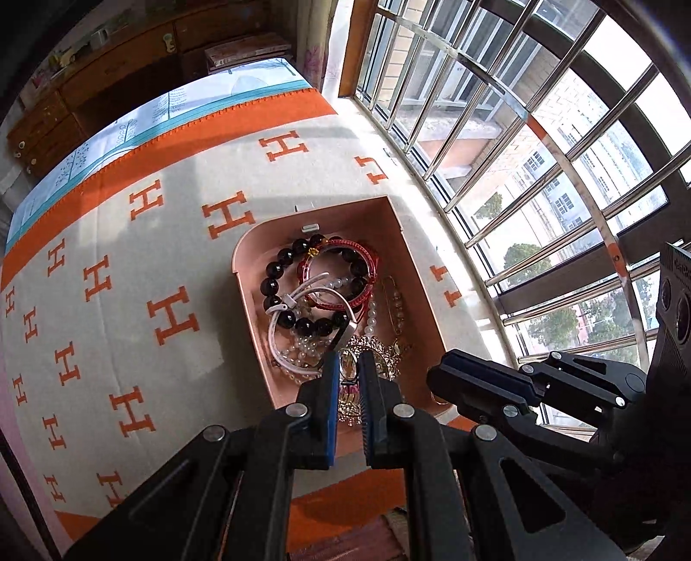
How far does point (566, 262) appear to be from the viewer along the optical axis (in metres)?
0.410

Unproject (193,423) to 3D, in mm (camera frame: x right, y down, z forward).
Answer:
(-131, 114, 184)

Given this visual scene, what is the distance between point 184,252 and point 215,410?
0.491ft

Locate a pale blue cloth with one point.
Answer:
(142, 124)

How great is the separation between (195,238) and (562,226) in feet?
1.957

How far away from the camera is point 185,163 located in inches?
9.81

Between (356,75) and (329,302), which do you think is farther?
(356,75)

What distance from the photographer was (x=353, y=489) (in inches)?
7.37

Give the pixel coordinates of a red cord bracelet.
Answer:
(346, 297)

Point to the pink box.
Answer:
[245,275]

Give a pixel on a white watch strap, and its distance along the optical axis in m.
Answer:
[293,302], 0.184 m

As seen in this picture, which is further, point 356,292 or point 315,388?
point 356,292

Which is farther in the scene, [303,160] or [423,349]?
[303,160]

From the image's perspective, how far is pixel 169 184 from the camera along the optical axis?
23.9cm

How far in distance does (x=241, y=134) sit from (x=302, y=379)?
29.0 cm

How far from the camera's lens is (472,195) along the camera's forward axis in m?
0.595

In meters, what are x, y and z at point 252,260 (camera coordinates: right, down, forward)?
(-0.075, -0.026, 0.208)

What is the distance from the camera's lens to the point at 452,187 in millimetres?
671

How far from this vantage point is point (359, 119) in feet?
2.588

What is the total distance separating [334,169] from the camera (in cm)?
27.0

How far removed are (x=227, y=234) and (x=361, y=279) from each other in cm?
13.5
